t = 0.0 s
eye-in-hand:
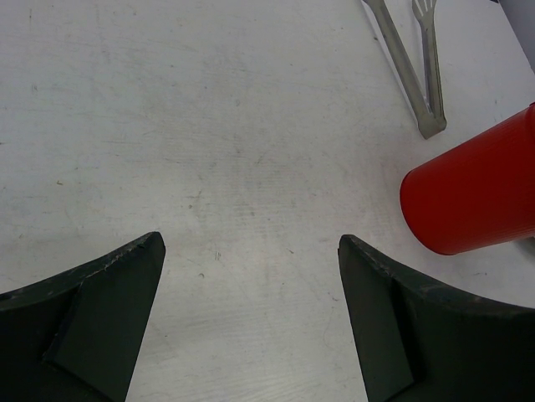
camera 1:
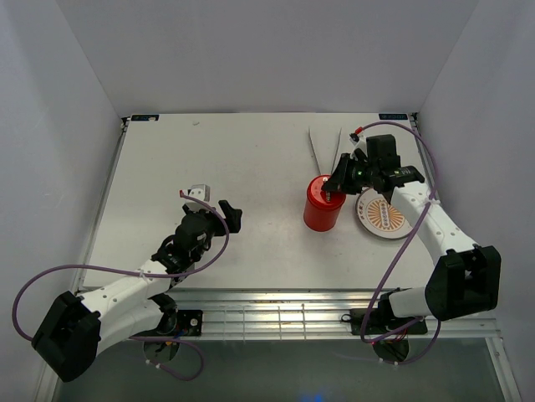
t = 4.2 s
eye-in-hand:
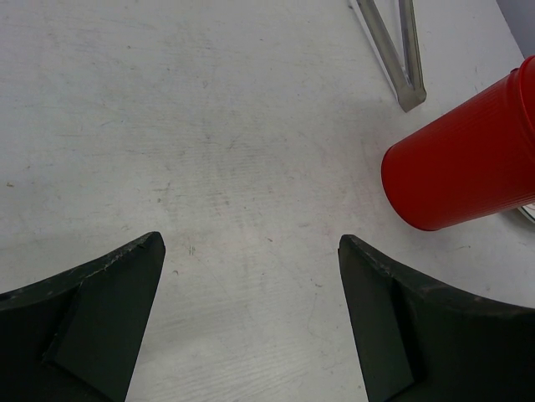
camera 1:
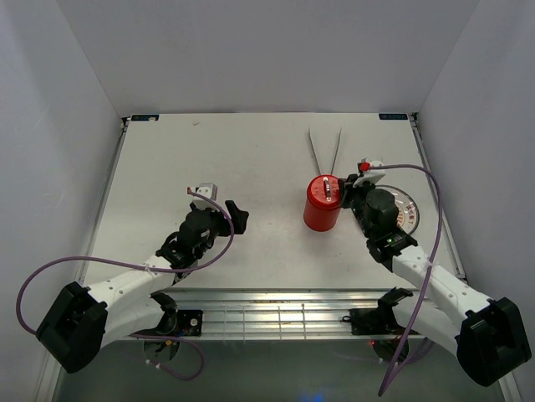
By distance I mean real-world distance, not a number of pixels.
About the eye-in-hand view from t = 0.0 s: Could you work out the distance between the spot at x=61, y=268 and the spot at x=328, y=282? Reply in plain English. The Euclidean distance from the spot at x=61, y=268 to the spot at x=328, y=282 measures 0.209 meters.
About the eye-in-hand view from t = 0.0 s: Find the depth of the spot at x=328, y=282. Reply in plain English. The scene depth at the spot at x=328, y=282 is 0.292 meters.
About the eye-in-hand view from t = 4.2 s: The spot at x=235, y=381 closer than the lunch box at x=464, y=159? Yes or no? Yes.
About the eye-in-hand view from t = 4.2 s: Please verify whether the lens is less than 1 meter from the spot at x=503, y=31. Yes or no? Yes.
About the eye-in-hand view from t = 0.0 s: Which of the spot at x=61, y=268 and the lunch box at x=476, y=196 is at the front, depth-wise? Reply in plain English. Of the spot at x=61, y=268 and the lunch box at x=476, y=196, the shallower in depth is the spot at x=61, y=268.
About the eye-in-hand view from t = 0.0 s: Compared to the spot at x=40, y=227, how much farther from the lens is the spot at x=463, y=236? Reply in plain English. Subtracting the depth of the spot at x=40, y=227 from that of the spot at x=463, y=236 gives 0.092 meters.
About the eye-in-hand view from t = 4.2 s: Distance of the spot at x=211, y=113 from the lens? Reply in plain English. The depth of the spot at x=211, y=113 is 0.291 meters.
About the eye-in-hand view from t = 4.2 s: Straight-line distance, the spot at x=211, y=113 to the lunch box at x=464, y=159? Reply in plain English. The distance separating the spot at x=211, y=113 and the lunch box at x=464, y=159 is roughly 0.217 meters.
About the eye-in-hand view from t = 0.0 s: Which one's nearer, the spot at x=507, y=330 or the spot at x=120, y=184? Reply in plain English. Between the spot at x=507, y=330 and the spot at x=120, y=184, the lens is nearest to the spot at x=507, y=330.
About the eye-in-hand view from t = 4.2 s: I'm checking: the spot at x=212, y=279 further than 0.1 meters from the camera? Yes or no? Yes.
